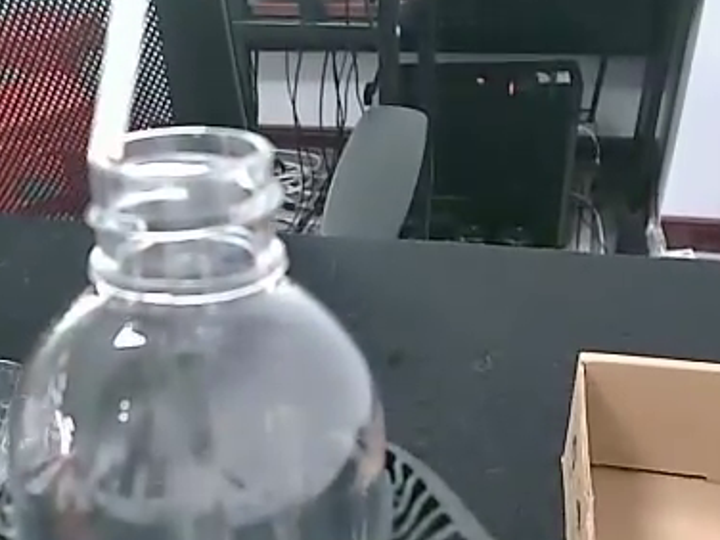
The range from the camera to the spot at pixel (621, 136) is 1790mm.
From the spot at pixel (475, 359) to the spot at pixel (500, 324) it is 28mm.
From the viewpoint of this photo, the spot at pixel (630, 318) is 412mm away.
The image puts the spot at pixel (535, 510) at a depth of 320mm.
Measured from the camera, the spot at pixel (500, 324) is 411mm away.
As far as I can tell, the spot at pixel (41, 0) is 561mm from the camera.
